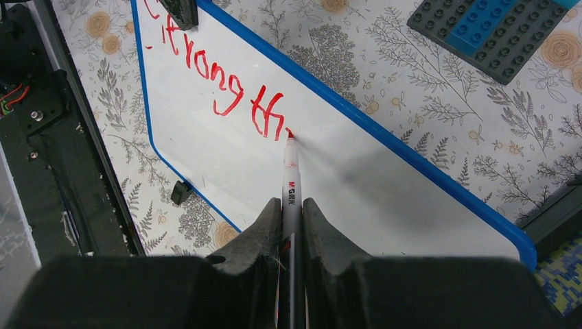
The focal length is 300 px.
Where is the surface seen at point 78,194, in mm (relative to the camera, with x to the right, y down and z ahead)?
(-283, 35, 385)

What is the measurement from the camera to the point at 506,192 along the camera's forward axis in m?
0.301

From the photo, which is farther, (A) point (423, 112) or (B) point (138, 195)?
(B) point (138, 195)

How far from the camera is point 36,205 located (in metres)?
0.392

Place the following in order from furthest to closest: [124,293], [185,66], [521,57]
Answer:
[521,57]
[185,66]
[124,293]

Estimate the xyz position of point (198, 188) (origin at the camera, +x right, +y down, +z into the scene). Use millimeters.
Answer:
(-106, 22, 327)

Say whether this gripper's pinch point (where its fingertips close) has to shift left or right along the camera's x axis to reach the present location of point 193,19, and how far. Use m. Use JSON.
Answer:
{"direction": "left", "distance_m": 0.062}

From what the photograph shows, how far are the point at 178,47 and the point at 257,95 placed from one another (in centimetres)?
7.7

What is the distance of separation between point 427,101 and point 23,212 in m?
0.532

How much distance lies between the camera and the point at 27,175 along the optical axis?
400 mm

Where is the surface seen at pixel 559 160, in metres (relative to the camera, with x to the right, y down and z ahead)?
(0.269, -0.007, 0.297)

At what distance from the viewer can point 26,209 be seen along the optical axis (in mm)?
394

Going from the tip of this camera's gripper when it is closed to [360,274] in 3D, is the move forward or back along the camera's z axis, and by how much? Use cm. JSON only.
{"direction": "back", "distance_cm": 11.4}

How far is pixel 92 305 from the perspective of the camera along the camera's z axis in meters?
0.031

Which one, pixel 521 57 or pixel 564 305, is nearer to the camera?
pixel 564 305

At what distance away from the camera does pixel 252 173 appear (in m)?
0.241

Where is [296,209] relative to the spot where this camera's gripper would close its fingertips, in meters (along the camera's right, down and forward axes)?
(0.002, 0.001, -0.013)

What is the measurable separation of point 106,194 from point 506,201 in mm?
467

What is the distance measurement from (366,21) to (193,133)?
242mm

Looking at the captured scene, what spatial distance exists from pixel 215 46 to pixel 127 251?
0.296m

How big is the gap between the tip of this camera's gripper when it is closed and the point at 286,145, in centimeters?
4.3

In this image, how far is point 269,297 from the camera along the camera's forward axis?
78mm

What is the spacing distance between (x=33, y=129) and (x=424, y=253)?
0.502 m

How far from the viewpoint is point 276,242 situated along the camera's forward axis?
4.05 inches

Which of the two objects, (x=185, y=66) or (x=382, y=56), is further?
(x=382, y=56)

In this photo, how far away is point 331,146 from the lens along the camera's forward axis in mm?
173

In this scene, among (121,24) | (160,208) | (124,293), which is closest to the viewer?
(124,293)
